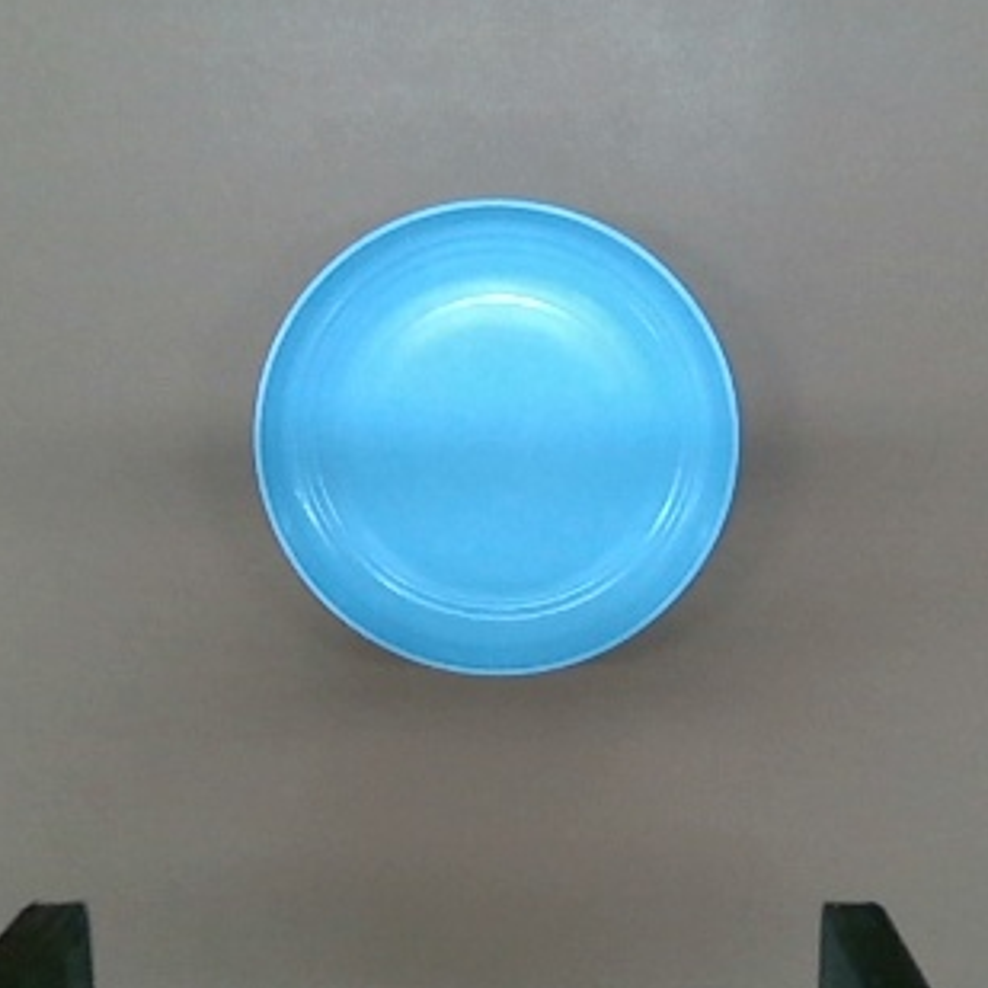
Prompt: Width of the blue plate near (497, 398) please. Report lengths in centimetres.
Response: about 19.7 centimeters

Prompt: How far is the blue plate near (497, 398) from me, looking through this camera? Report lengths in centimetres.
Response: about 52.1 centimeters

